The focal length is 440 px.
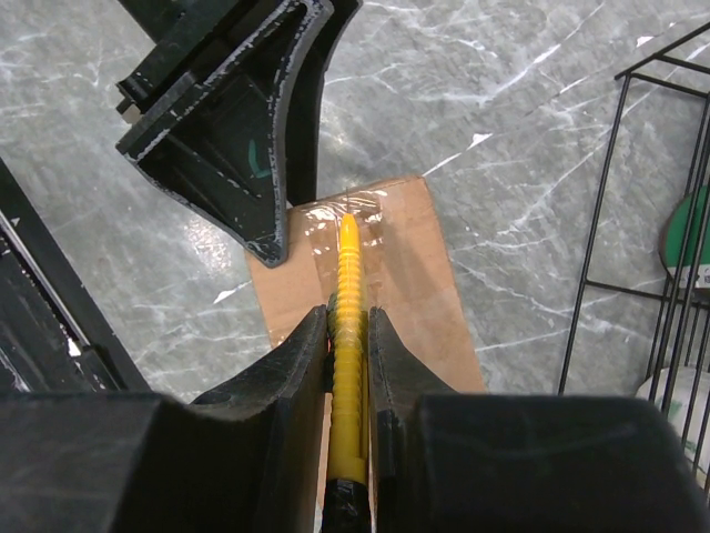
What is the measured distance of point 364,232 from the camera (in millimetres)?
223

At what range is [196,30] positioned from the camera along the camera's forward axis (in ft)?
0.52

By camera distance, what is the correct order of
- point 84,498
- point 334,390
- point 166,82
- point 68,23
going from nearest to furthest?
point 84,498, point 334,390, point 166,82, point 68,23

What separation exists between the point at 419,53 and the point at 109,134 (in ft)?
1.04

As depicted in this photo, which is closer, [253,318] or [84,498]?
[84,498]

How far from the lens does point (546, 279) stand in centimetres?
44.9

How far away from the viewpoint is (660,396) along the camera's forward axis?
1.335 ft

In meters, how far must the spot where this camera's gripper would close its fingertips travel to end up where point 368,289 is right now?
0.07

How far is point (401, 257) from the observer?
22.5cm

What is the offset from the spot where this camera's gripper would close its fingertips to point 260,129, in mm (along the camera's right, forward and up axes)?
(-37, 28, 73)

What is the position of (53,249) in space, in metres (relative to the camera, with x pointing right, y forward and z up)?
(-0.312, 0.435, 0.015)

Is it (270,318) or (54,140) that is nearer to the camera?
(270,318)

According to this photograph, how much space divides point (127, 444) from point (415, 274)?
199 millimetres

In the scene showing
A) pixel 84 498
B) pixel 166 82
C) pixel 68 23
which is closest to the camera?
pixel 84 498

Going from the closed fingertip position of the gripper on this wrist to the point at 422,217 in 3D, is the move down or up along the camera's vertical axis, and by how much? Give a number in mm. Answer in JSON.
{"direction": "up", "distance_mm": 43}

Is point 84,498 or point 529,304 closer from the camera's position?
point 84,498

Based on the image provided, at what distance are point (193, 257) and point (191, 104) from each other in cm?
29.9

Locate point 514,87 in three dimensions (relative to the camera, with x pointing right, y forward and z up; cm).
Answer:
(15.2, 43.8, 17.8)

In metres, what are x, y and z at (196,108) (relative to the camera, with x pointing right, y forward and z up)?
(-0.064, 0.168, 0.060)

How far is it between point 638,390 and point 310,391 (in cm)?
46.1

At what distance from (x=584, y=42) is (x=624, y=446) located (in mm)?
513

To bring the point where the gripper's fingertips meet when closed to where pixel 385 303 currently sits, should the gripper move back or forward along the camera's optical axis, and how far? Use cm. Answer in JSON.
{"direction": "forward", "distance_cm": 7.5}

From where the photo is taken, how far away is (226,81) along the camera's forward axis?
0.16 meters

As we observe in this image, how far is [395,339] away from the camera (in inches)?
4.39

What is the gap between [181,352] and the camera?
17.36 inches

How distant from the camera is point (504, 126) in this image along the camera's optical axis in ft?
1.44

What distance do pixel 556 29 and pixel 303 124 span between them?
344 millimetres
